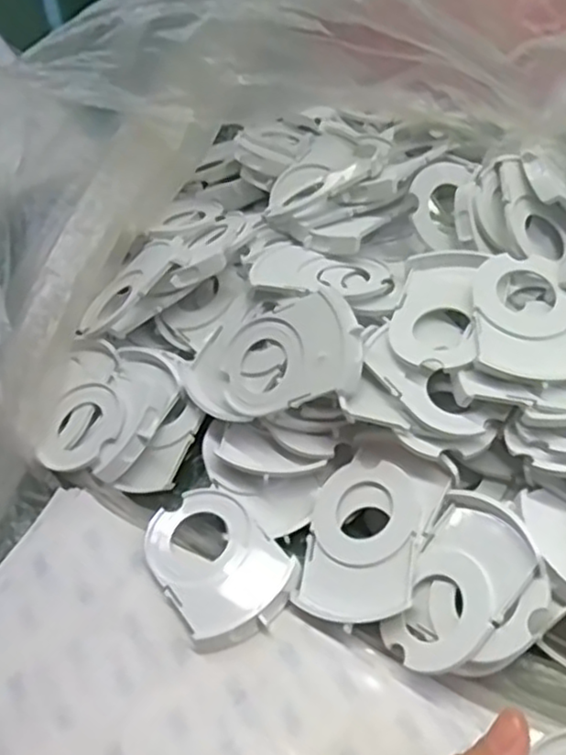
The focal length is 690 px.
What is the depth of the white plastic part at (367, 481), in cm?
33.7
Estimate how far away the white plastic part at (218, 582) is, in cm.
34.1
